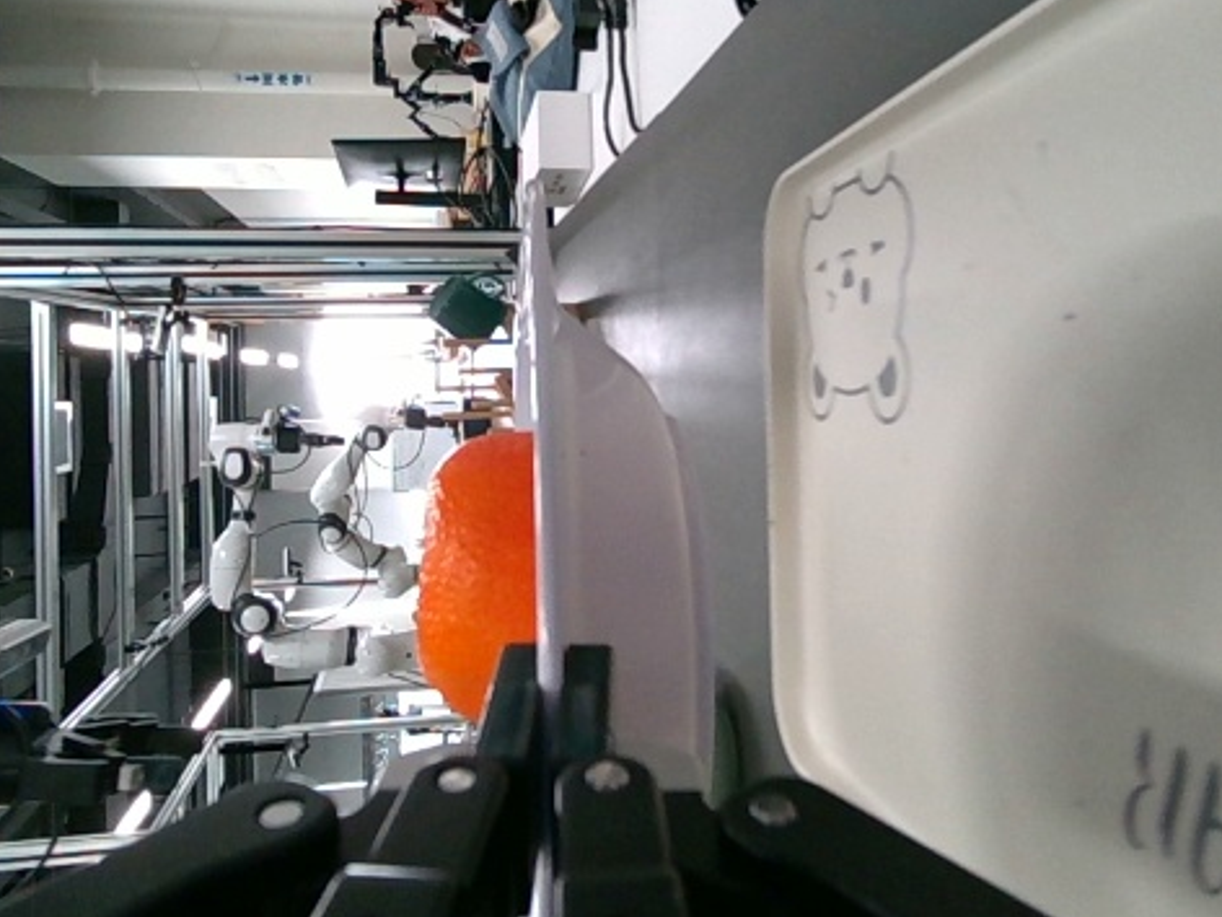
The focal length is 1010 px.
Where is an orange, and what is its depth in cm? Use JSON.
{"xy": [480, 568], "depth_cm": 19.4}
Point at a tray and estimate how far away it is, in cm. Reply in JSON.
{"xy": [1114, 389], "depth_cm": 24.5}
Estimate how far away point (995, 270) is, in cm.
29.8
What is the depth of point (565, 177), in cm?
118.3
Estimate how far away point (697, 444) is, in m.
0.649
